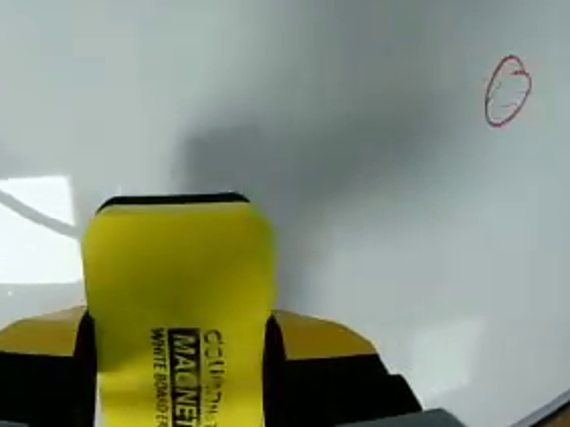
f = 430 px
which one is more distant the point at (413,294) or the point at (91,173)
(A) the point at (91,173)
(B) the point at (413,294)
(B)
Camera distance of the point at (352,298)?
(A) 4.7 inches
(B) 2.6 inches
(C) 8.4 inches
(C)
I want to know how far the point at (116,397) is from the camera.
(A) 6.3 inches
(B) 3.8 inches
(B)
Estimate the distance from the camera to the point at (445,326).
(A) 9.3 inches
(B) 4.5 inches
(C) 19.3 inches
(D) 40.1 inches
(A)
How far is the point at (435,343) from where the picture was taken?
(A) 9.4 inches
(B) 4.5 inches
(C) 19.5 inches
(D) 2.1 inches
(A)
